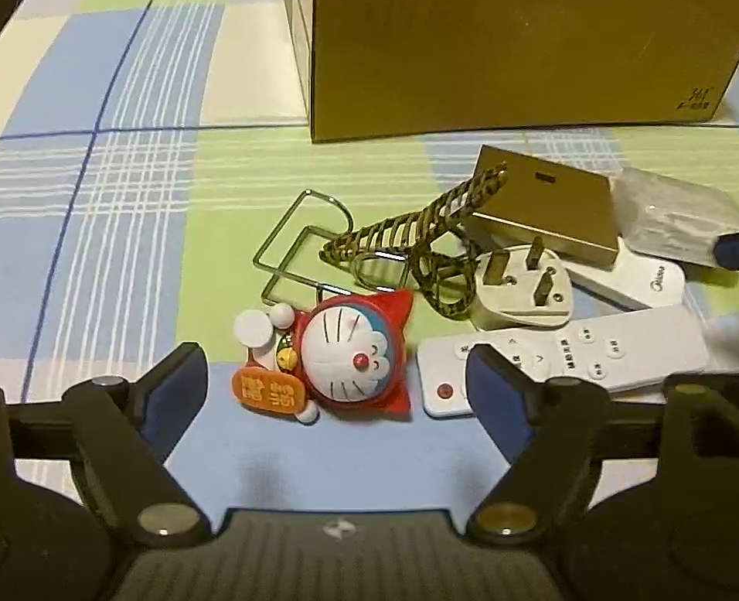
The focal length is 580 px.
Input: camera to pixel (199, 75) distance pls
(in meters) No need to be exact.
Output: The camera is 0.38 metres from pixel (199, 75).
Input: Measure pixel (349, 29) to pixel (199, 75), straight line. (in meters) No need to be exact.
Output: 0.15 metres or so.
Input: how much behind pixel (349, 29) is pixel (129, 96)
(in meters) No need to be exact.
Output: 0.08 metres behind.
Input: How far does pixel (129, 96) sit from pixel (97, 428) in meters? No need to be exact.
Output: About 0.35 metres.
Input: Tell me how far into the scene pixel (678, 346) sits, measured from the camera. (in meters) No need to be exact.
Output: Pixel (678, 346) sits about 0.26 metres away.
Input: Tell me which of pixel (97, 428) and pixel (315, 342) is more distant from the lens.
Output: The farther one is pixel (315, 342).
